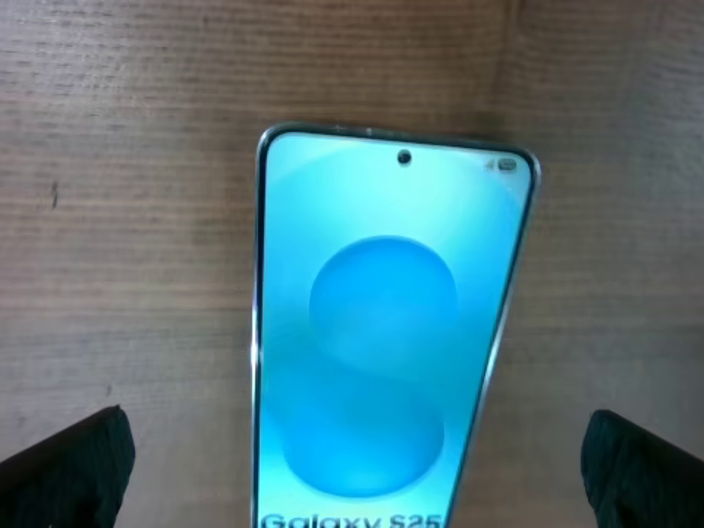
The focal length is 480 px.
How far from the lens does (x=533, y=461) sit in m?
0.175

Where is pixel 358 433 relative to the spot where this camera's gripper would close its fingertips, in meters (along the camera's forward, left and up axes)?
(0.056, -0.001, -0.020)

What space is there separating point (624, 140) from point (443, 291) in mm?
65

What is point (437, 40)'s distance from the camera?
11.5 centimetres

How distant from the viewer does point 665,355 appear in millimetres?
160

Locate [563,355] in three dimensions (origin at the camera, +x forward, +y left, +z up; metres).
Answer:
(0.156, -0.071, -0.031)

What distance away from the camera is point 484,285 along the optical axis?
0.132m

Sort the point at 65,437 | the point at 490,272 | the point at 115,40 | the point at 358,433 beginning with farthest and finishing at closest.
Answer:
the point at 358,433 > the point at 490,272 > the point at 115,40 > the point at 65,437

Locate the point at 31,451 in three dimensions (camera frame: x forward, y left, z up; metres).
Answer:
(0.073, 0.049, -0.029)

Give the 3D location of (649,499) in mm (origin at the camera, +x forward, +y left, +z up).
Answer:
(74, -48, -38)

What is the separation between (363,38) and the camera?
114mm

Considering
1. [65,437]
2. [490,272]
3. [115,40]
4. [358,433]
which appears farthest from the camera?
[358,433]

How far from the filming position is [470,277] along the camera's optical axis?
0.430ft

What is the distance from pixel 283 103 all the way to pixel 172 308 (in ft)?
0.217

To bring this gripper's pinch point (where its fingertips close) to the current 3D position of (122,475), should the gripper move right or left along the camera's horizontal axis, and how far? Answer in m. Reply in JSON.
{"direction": "left", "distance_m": 0.046}

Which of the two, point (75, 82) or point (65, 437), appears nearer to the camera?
point (65, 437)

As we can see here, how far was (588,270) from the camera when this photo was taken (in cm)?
14.4

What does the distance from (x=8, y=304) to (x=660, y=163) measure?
18.8cm

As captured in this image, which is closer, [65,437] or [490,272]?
[65,437]

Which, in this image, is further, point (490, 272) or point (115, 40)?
point (490, 272)

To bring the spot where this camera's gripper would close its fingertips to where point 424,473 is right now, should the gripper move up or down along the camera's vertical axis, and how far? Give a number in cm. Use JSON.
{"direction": "down", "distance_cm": 3.7}

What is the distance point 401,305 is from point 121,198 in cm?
7.9

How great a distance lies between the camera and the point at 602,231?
139 millimetres

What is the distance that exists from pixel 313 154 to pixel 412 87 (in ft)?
0.100

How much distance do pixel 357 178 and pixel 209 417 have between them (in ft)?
0.304

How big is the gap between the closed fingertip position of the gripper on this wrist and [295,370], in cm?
4.9

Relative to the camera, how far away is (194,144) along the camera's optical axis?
0.121 m
